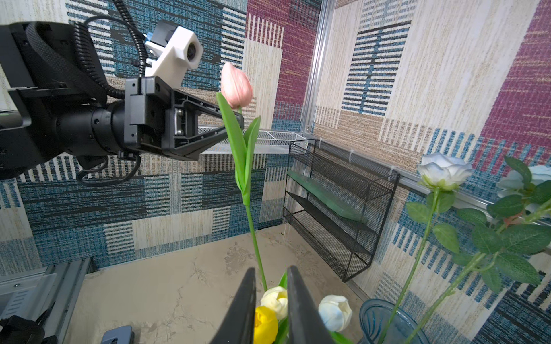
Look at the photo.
If the picture were rotated 90 degrees to the right, would the small pink tulip located at (236, 86) sit above or below the white tulip located at (333, 308)? Above.
If the small pink tulip located at (236, 86) and the white tulip located at (333, 308) were packed in a box in reverse order from how the photo shows them, which side would the small pink tulip located at (236, 86) be on, right or left? Right.
Reading the photo row by row from the top, which of the yellow tulip located at (265, 316) or the small pink tulip located at (236, 86) would you reach first? The small pink tulip.
Sorting the small pink tulip located at (236, 86) and the white tulip located at (333, 308) by pixel row counted from the top, largest first, which ends up first in the list: the white tulip located at (333, 308) or the small pink tulip located at (236, 86)? The white tulip.
